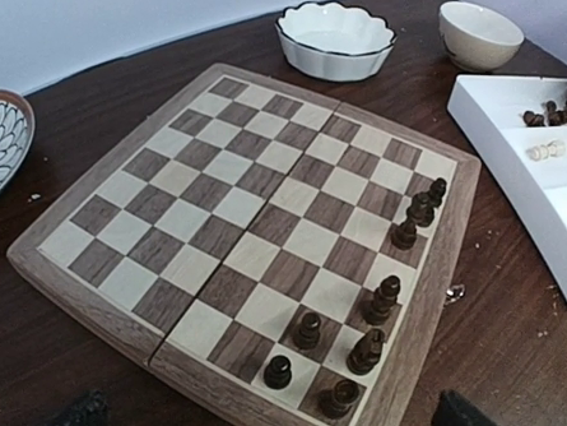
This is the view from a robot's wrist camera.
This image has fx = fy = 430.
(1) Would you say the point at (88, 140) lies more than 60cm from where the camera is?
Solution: No
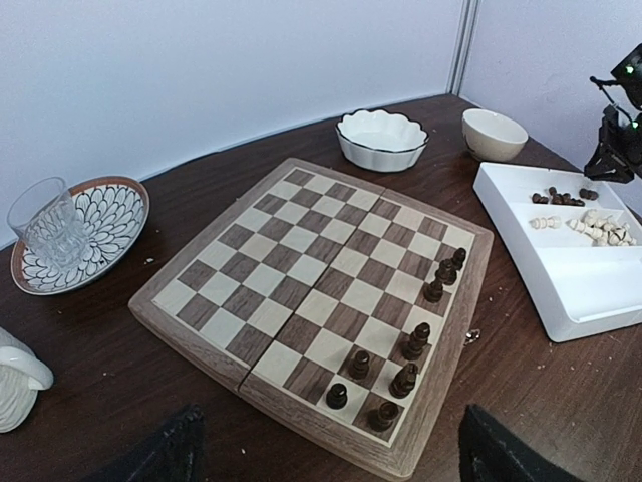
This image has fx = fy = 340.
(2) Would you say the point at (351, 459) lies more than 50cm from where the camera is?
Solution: No
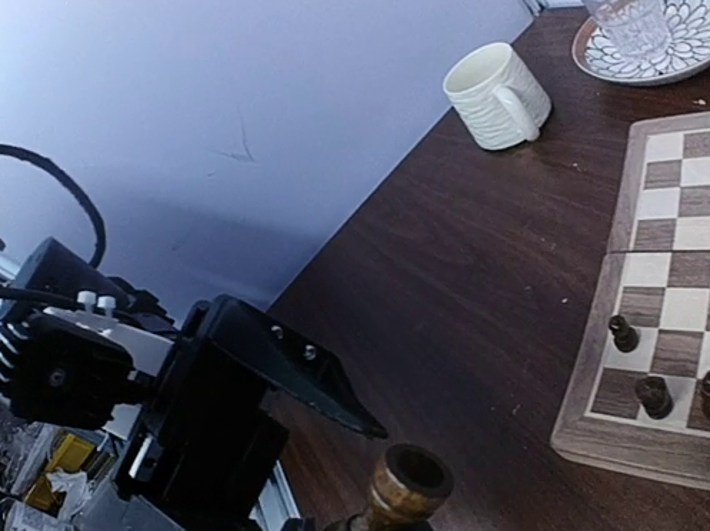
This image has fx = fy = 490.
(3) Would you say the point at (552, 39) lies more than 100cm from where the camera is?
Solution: No
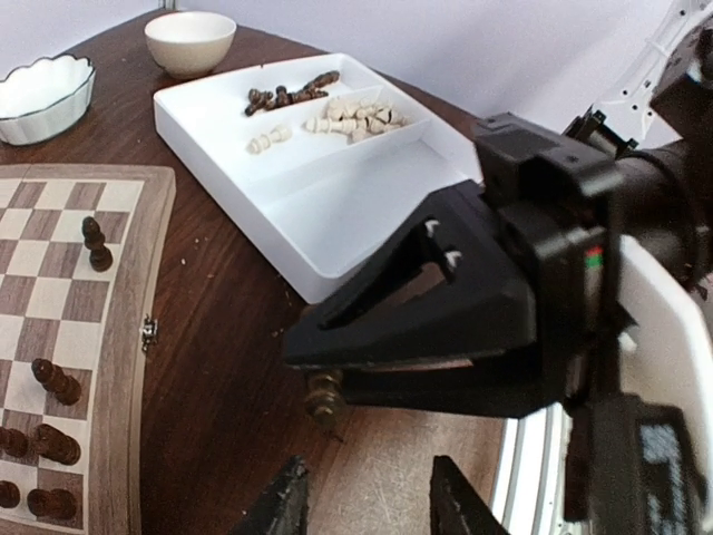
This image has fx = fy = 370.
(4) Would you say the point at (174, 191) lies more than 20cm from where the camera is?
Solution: Yes
